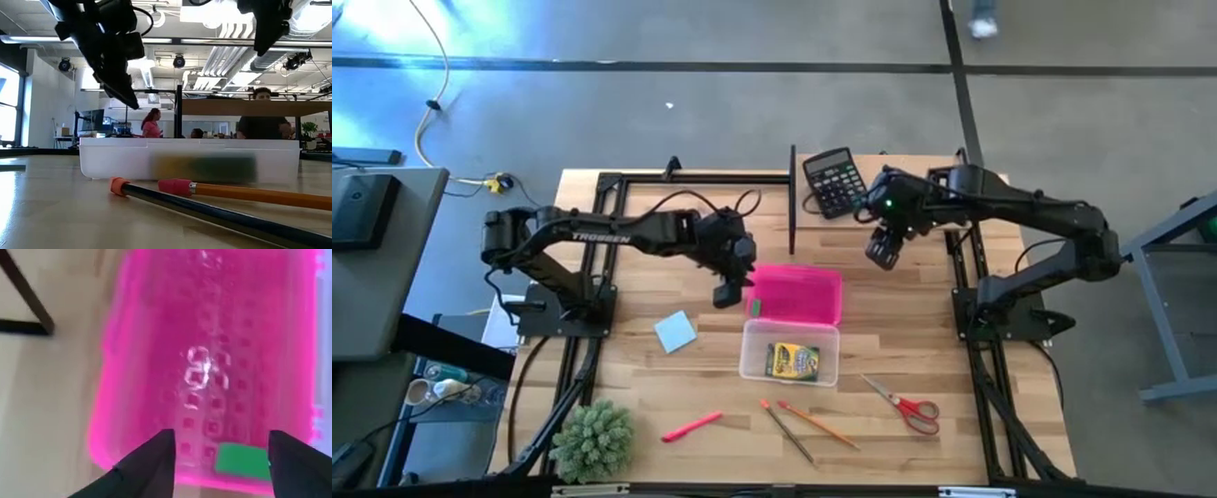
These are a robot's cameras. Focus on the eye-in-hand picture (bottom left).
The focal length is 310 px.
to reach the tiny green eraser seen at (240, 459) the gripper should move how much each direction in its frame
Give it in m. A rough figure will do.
0.02 to the right, then 0.06 down, then 0.08 forward
